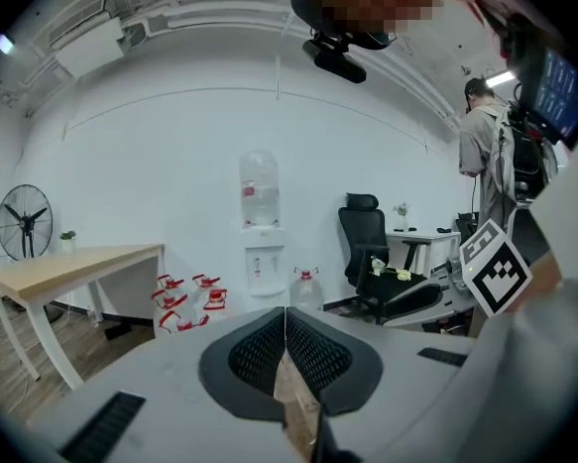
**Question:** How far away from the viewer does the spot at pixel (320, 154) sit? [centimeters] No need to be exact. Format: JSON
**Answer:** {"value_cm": 125}

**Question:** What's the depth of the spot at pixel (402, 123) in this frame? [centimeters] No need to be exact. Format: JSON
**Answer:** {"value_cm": 164}

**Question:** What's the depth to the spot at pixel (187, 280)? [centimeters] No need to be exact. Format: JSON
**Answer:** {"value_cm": 90}

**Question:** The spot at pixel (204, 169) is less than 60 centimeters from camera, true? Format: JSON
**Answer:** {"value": false}

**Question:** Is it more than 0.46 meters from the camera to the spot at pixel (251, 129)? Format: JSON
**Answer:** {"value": true}

